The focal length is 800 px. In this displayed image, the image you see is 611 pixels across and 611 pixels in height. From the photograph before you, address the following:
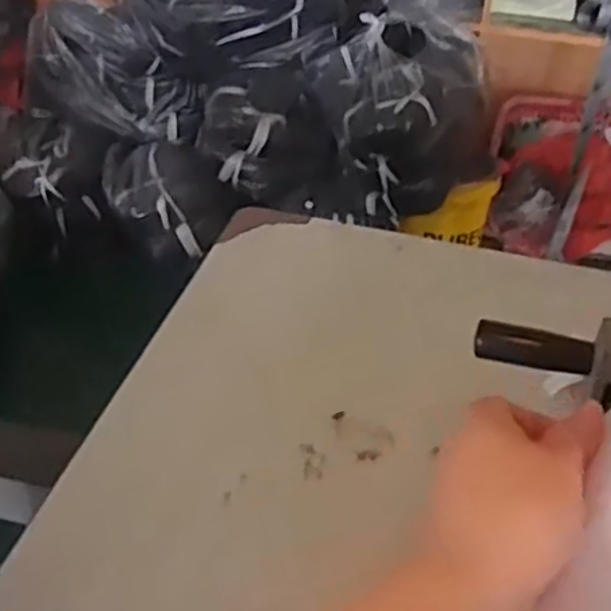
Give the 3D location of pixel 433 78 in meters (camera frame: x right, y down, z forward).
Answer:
(0.255, -0.451, 1.567)

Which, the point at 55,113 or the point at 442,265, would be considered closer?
the point at 442,265

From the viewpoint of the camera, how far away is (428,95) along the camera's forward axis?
157.3cm

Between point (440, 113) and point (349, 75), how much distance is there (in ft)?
0.689

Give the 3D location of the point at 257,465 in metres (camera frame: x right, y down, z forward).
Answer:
(-0.032, 0.106, 0.546)

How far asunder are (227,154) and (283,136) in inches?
5.09

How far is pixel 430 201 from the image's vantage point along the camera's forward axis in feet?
5.551

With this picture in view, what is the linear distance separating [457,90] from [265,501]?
1.258 metres

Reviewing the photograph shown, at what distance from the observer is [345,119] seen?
1.631 meters

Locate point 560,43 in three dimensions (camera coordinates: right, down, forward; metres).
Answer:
(0.582, -0.595, 1.788)

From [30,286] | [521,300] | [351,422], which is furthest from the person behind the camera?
[30,286]

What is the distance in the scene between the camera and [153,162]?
172.9 cm

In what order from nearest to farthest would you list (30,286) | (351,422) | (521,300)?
(351,422) < (521,300) < (30,286)

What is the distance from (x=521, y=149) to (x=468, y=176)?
37.0 cm

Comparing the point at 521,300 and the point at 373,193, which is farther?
the point at 373,193

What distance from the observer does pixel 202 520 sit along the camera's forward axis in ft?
1.682

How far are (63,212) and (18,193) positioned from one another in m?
0.103

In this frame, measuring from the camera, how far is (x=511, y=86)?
1920mm

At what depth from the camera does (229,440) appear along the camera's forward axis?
55.5 centimetres

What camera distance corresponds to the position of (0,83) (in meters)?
2.058

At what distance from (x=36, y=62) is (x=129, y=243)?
431 mm

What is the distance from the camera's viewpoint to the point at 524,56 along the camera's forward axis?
1.851 meters

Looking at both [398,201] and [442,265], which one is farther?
[398,201]
